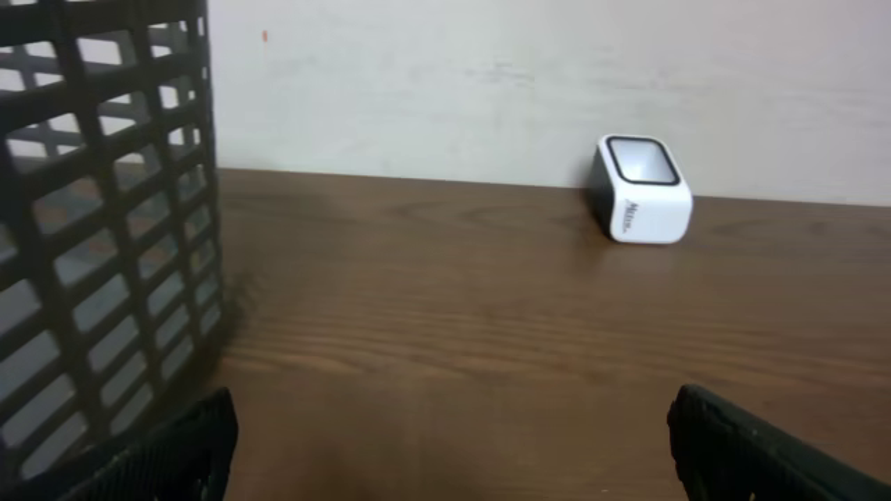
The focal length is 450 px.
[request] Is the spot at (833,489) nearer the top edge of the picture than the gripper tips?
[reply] no
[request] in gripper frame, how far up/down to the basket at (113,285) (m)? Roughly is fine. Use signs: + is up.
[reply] -0.03
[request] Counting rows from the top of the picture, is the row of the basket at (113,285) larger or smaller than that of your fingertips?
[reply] smaller
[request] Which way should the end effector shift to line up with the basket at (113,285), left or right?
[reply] left
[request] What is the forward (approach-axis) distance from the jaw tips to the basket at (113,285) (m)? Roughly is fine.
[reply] 0.10
